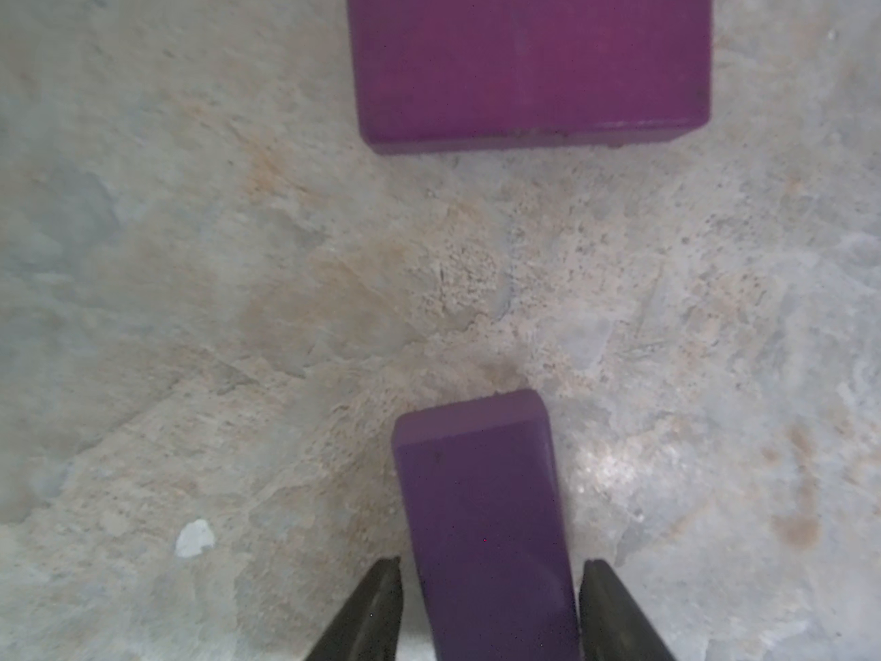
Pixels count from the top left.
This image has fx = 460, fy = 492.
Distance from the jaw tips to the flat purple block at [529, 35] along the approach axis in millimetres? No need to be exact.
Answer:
Roughly 22 millimeters ahead of the tips.
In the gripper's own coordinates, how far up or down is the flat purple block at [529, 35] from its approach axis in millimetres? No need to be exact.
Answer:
Go 93 millimeters up.
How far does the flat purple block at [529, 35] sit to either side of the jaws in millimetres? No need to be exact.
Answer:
Roughly 6 millimeters right for the flat purple block at [529, 35].
